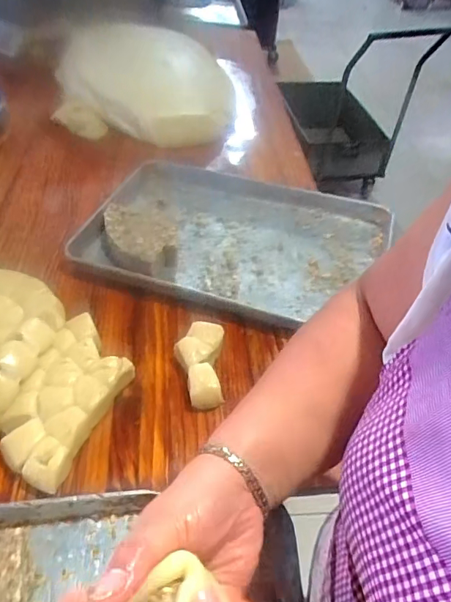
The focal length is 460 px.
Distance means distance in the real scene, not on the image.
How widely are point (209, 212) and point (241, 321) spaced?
34.8 centimetres

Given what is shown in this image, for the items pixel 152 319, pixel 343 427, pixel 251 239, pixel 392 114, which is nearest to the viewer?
pixel 343 427

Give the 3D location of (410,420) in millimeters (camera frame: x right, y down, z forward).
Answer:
(99, 64, 247)

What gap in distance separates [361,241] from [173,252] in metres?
0.41

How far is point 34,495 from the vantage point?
612 millimetres

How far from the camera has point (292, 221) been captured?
1.06m

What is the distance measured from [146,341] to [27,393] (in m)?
0.21

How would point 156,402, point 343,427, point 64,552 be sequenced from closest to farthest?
point 343,427 → point 64,552 → point 156,402

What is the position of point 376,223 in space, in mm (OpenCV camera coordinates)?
(340, -175, 1040)

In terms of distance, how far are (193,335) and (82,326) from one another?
7.26 inches

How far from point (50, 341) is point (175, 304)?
0.786 feet

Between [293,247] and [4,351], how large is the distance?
23.46 inches

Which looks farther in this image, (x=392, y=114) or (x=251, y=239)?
(x=392, y=114)

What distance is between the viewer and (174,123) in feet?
4.79

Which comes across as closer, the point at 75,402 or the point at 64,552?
the point at 64,552

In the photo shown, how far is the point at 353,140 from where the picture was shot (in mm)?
2227

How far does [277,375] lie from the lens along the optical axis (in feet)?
1.22

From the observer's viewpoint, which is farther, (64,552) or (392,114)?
(392,114)

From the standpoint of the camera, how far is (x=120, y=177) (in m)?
1.32

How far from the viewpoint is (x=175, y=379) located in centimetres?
73.9

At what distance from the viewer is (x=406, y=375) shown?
27.2cm

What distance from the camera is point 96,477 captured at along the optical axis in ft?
2.07

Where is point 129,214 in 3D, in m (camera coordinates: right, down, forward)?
(-0.203, -0.182, 0.981)
